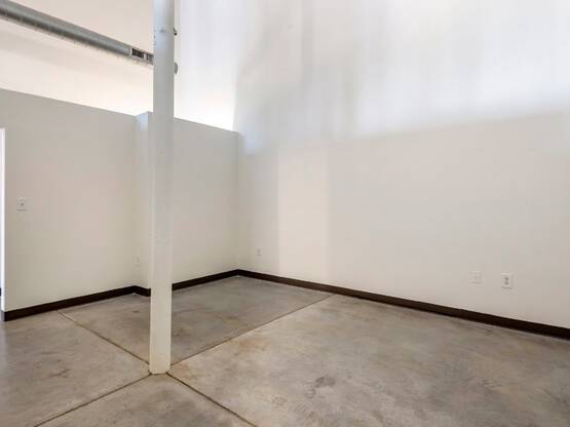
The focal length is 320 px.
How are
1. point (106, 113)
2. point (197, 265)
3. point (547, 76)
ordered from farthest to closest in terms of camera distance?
point (197, 265) > point (106, 113) > point (547, 76)

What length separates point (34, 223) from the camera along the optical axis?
3323mm

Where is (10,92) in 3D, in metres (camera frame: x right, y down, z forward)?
(-2.75, -1.21, 3.13)

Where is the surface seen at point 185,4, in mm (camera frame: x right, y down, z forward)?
(-1811, -3790, 5741)

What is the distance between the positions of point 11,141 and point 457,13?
474 cm

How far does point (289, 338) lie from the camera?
2869 millimetres

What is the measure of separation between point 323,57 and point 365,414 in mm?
4036

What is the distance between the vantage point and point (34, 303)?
333cm

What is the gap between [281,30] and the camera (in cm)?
468

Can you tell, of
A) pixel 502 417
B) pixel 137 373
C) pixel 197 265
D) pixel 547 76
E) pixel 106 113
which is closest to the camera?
pixel 502 417

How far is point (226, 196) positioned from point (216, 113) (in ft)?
5.08

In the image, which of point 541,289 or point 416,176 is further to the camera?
point 416,176

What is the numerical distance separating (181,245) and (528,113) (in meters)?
4.22

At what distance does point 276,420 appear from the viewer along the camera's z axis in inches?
69.8

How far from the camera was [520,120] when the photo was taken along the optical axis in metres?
3.06

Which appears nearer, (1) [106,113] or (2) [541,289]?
(2) [541,289]

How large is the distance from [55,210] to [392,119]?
3967 millimetres

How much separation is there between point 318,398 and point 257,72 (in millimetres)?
4538

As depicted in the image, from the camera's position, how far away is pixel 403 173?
146 inches

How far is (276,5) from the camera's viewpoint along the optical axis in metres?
4.70

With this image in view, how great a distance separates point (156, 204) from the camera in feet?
7.13

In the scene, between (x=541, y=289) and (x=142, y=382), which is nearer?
(x=142, y=382)

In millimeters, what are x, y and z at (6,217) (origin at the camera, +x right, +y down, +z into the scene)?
(-2793, 35, 3130)
